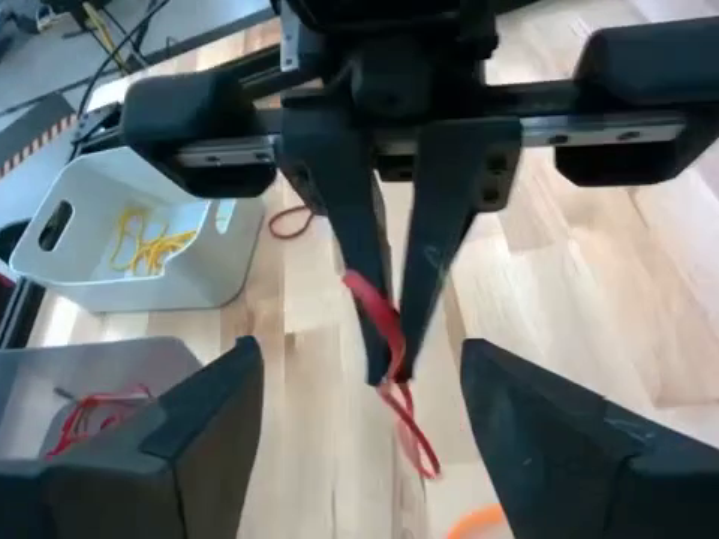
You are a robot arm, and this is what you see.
1. Work out how far pixel (435, 440) is from the camera's viewpoint.
29.7 cm.
2. Camera-to-pixel (84, 51) range?
316.9 cm.
3. I'd like the distance from the camera to pixel (596, 348).
30.3 cm.
4. Which is further off, pixel (363, 123) or pixel (664, 346)?
Pixel (664, 346).
5. Farther one, pixel (539, 449) or pixel (340, 479)?
Pixel (340, 479).
